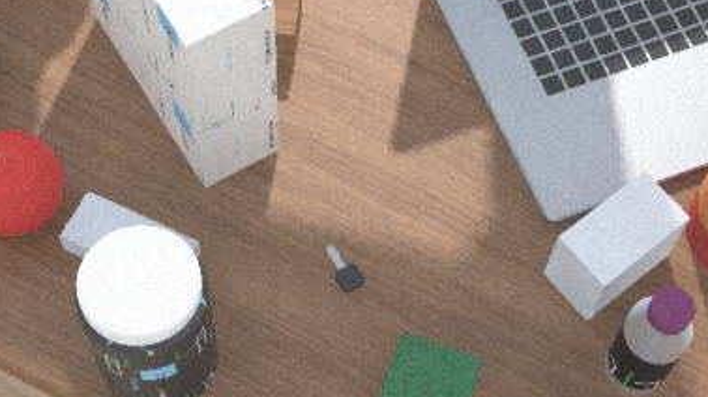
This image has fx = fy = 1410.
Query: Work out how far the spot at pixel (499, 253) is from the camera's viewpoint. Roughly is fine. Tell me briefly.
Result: The range from the camera to the spot at pixel (499, 253) is 107 cm.
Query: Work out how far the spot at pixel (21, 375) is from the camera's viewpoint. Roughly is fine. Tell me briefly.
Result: The range from the camera to the spot at pixel (21, 375) is 103 cm.
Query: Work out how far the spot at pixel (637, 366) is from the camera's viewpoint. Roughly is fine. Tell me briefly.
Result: The range from the camera to the spot at pixel (637, 366) is 97 cm.
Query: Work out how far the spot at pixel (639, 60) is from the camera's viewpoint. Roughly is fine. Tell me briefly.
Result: The range from the camera to the spot at pixel (639, 60) is 113 cm.
